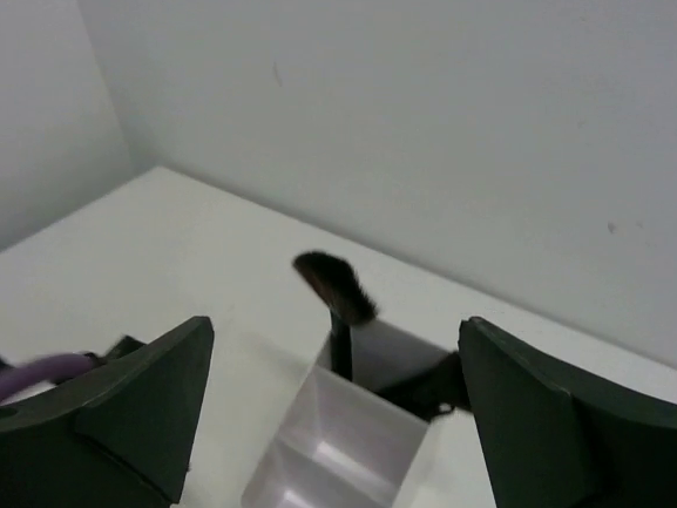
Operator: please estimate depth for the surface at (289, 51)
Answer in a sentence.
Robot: From where the picture was taken, the surface at (289, 51) is about 52.1cm away.
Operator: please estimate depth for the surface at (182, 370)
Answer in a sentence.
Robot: From where the picture was taken, the surface at (182, 370) is about 12.1cm away.
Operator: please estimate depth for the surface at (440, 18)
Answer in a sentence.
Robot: From where the picture was taken, the surface at (440, 18) is about 40.6cm away.
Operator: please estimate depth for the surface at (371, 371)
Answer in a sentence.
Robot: From where the picture was taken, the surface at (371, 371) is about 37.8cm away.
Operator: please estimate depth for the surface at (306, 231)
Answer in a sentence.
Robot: From where the picture was taken, the surface at (306, 231) is about 64.2cm away.
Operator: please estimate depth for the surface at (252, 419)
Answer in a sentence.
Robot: From where the picture was taken, the surface at (252, 419) is about 42.5cm away.
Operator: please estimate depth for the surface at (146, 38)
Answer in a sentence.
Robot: The estimated depth of the surface at (146, 38) from the camera is 65.2cm.
